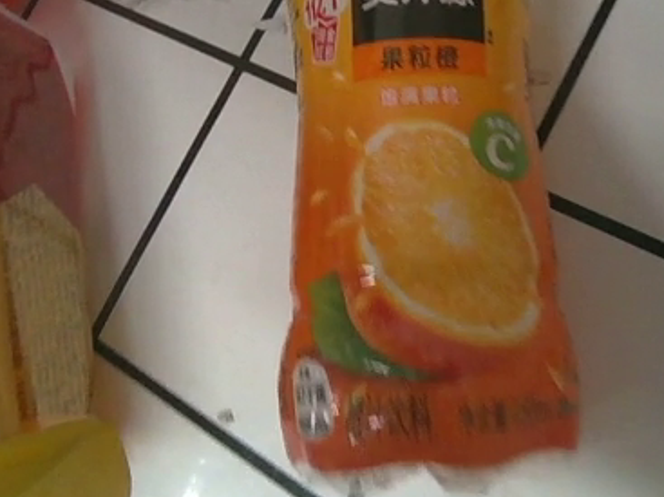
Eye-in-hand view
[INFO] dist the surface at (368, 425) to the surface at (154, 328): 11 centimeters
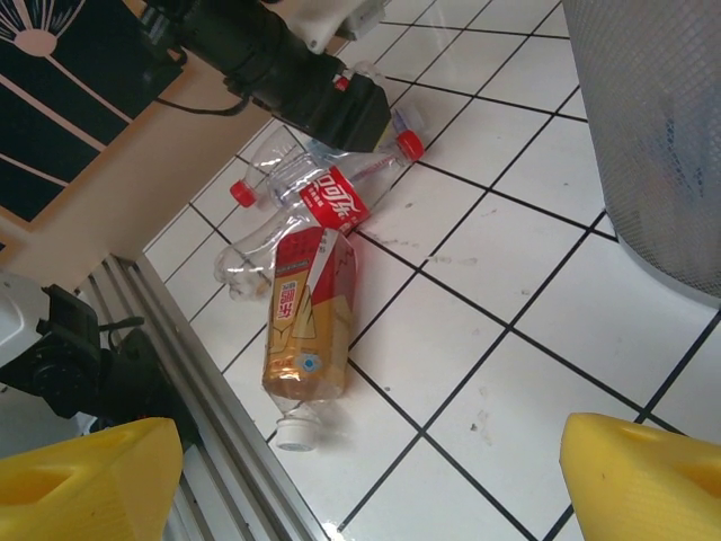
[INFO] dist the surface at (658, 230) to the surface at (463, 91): 31 centimeters
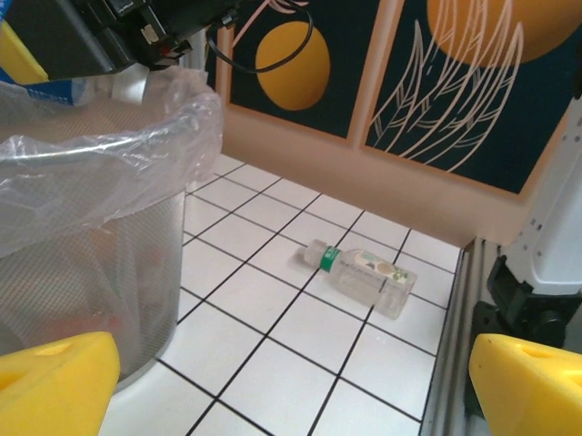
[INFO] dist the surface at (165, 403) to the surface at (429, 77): 66 centimeters
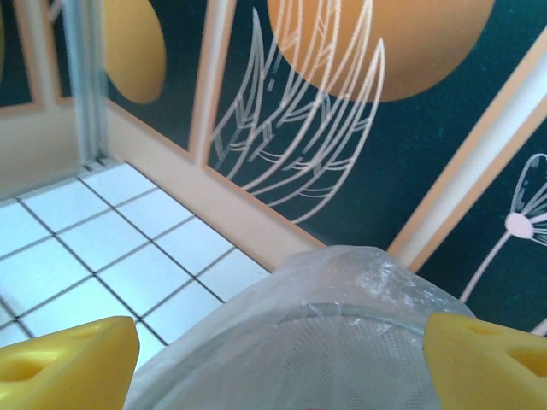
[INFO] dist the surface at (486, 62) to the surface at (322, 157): 20 centimeters
